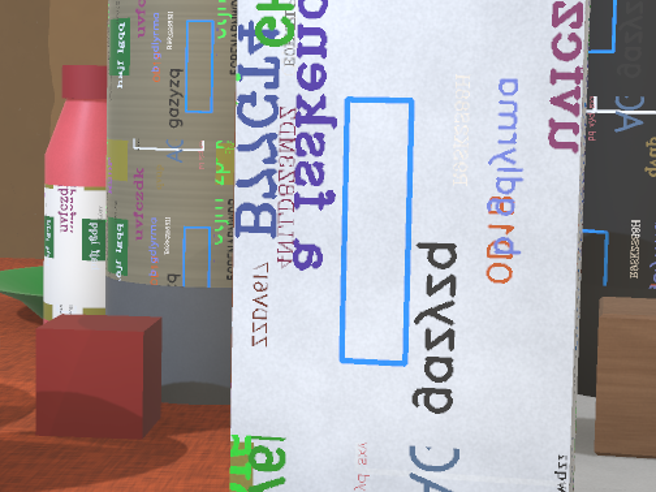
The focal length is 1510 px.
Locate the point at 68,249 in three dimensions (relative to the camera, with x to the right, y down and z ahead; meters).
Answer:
(-0.101, 0.001, 0.585)

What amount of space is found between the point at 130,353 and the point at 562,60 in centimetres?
19.2

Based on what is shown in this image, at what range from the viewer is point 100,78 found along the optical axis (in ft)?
1.92

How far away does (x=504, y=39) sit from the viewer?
314 mm

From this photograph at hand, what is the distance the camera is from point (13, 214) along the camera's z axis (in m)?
2.83

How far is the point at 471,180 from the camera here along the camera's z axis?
0.32 metres

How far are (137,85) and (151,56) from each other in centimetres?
1.1

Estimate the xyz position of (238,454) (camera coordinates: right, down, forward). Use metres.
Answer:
(-0.020, 0.046, 0.332)

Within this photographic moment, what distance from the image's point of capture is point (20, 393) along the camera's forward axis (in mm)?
523

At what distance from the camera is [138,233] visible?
1.682ft

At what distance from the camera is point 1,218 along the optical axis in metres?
2.82

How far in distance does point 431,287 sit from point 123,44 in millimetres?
227

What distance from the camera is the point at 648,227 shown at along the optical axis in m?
0.52

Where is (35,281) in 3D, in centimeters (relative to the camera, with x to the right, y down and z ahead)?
(-14.4, 1.8, 74.1)

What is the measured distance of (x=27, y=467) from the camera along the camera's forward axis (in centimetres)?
41.7

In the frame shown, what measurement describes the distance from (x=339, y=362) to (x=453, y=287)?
30 mm
